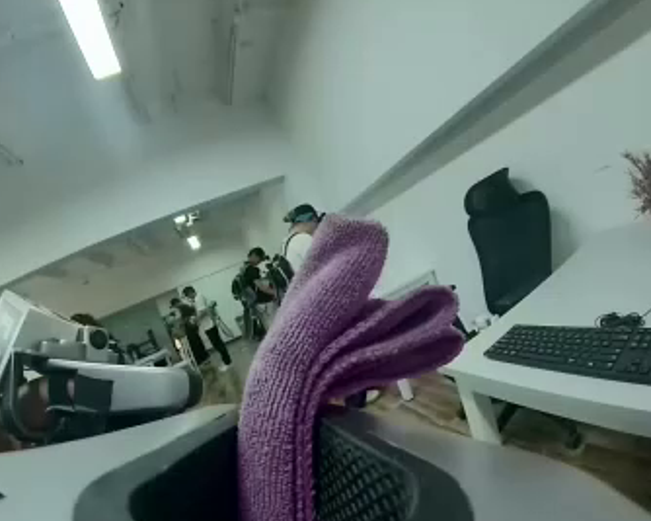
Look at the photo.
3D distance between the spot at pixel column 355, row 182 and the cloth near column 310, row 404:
2.3 meters
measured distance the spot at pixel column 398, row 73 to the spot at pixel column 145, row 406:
1.8 meters
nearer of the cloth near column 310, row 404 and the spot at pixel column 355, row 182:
the cloth near column 310, row 404
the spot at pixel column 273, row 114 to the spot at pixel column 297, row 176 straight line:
0.8 meters
